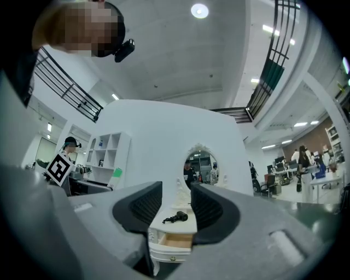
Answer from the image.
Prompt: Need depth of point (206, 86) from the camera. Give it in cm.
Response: The camera is 429.3 centimeters from point (206, 86).

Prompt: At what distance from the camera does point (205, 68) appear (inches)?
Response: Roughly 130.8 inches.

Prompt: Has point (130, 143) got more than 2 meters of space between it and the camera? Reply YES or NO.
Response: NO

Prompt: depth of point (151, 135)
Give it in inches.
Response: Maybe 55.9 inches.

